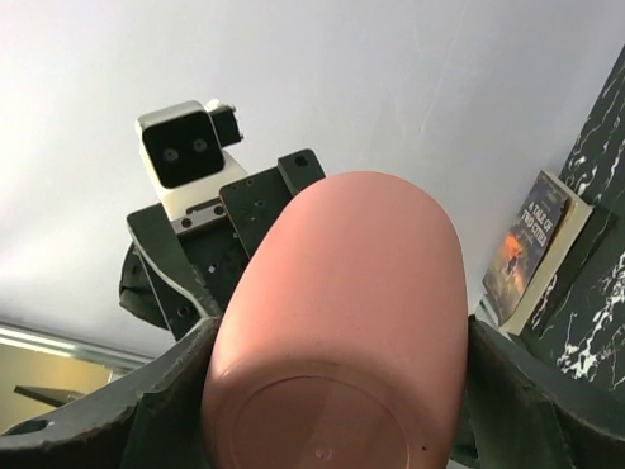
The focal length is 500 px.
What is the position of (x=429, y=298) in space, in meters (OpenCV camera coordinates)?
(0.029, 0.016, 0.121)

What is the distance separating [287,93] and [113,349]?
1.792 feet

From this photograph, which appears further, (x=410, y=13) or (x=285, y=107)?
(x=285, y=107)

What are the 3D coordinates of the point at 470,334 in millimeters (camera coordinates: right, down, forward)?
(41, 26, 126)

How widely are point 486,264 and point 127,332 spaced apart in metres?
0.64

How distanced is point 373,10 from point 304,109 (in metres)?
0.16

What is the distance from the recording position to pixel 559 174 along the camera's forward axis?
730mm

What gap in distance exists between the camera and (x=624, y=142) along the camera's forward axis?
587 millimetres

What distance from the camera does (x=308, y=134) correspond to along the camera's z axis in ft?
2.47

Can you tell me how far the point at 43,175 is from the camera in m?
0.79

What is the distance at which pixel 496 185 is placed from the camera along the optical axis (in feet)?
2.52

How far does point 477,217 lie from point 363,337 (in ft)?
2.42

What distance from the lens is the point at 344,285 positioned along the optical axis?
115 millimetres

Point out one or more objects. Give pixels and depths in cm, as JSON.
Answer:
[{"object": "pink cup", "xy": [337, 358], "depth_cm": 9.9}]

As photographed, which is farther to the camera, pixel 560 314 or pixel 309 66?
pixel 309 66

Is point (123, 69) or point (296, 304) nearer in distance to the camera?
point (296, 304)

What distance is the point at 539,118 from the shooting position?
28.64 inches

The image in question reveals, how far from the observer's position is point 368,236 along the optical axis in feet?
0.44
